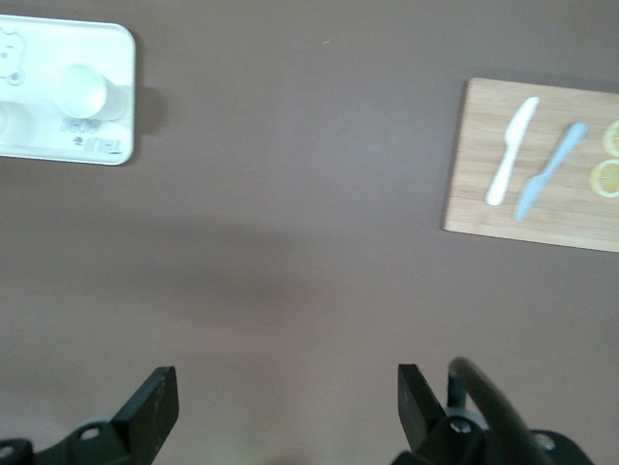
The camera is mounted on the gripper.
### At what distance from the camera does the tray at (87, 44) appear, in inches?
approx. 23.5 inches

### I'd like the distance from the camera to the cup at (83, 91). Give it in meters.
approx. 0.609 meters

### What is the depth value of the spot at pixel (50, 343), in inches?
approx. 26.6 inches

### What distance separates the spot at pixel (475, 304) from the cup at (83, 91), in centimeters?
approx. 74.0 centimeters

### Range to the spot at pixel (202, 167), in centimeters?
approx. 61.8 centimeters

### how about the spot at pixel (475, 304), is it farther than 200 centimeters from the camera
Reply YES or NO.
NO

